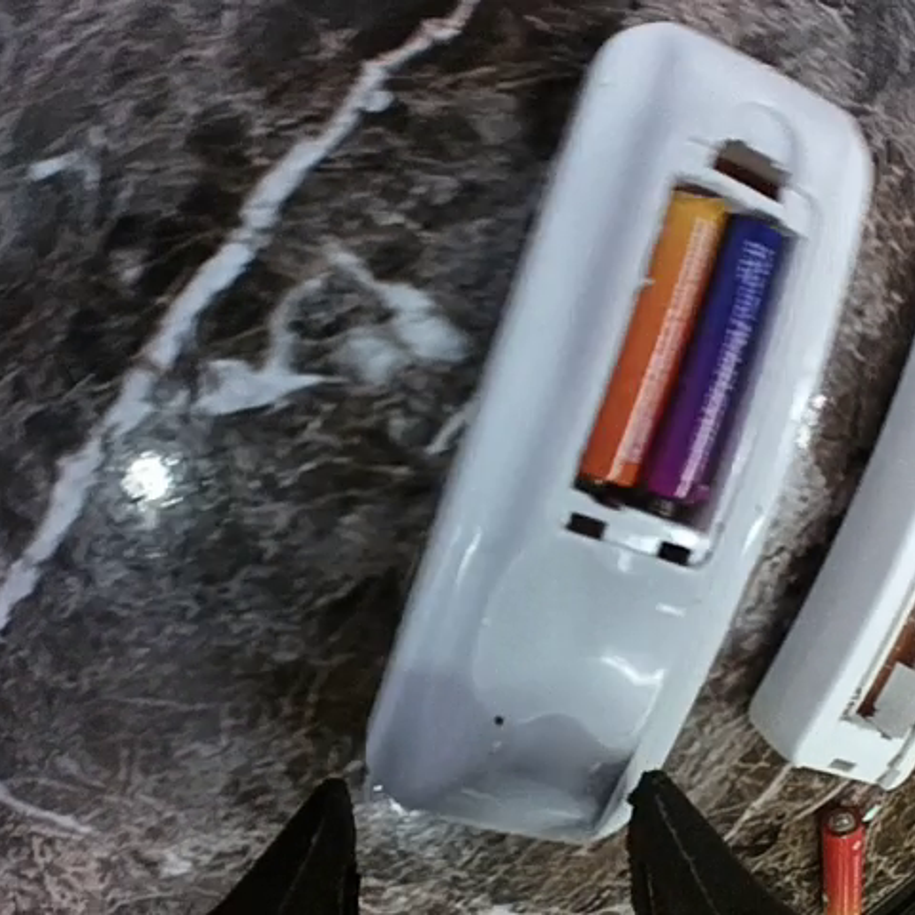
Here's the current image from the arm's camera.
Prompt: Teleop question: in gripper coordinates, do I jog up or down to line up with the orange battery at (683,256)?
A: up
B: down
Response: A: up

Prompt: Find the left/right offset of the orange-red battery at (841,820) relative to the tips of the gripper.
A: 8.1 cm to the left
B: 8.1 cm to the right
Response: B: 8.1 cm to the right

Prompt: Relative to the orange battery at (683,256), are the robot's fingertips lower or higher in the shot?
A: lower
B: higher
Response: A: lower

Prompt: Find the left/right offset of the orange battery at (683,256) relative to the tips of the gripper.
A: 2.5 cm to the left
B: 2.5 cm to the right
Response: B: 2.5 cm to the right

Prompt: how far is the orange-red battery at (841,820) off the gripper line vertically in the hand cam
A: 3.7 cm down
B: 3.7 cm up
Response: A: 3.7 cm down

